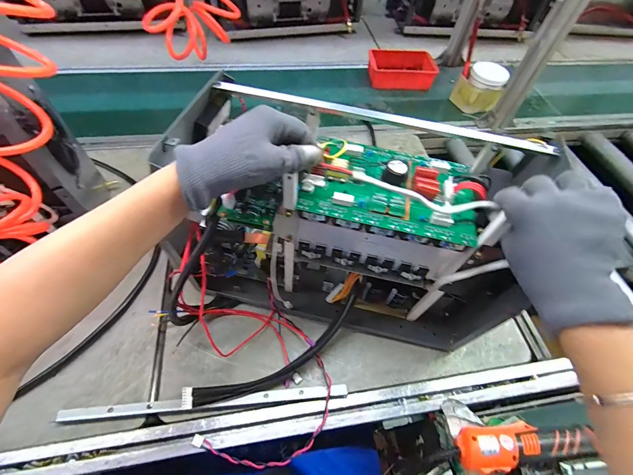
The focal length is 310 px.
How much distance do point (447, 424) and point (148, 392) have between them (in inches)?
17.13

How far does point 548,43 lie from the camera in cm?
70.2

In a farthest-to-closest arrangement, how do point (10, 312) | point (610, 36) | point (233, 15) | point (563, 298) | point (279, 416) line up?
point (610, 36)
point (233, 15)
point (279, 416)
point (563, 298)
point (10, 312)

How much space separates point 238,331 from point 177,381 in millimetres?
112

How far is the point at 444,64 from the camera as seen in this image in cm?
103.4

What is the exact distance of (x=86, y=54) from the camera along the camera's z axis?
1083 millimetres

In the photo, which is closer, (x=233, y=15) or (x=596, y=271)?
(x=596, y=271)

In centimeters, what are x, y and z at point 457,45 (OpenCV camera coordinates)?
(46.6, -63.4, 102.2)

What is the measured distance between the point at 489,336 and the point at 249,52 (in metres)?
1.076

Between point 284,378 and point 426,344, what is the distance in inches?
9.54

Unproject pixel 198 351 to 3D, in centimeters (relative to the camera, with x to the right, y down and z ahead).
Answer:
(-19.0, 18.4, 49.9)

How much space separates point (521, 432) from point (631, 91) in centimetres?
128.9

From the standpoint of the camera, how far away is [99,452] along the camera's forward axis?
42.2 centimetres

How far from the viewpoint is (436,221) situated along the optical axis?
34.6 centimetres

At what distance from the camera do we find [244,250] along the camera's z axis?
0.564 meters

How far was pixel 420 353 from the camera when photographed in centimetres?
51.8

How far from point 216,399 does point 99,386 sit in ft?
0.583

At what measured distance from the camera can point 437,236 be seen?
339mm

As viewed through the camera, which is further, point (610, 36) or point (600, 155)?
point (610, 36)

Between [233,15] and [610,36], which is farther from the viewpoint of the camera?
[610,36]

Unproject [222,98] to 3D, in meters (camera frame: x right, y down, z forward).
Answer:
(-0.124, -0.184, 0.410)

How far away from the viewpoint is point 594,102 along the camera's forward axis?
1.064m

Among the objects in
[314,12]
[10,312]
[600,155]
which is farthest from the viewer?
[314,12]
